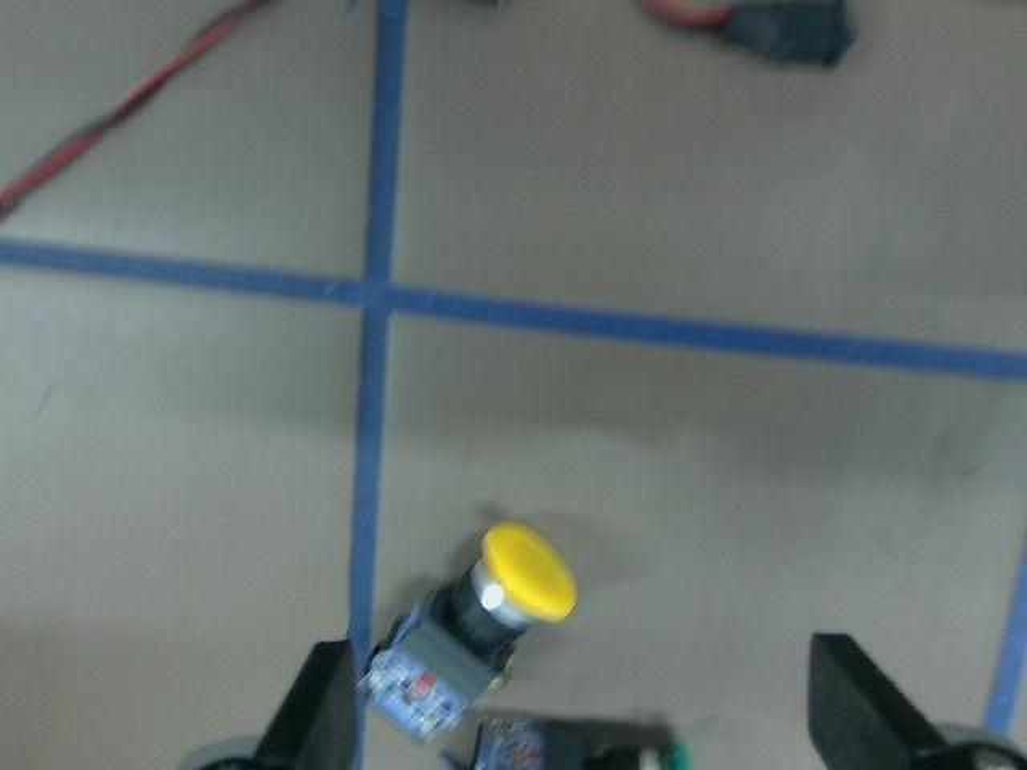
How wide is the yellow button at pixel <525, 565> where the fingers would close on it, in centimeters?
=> 3.8 centimeters
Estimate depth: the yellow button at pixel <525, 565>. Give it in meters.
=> 0.253 meters
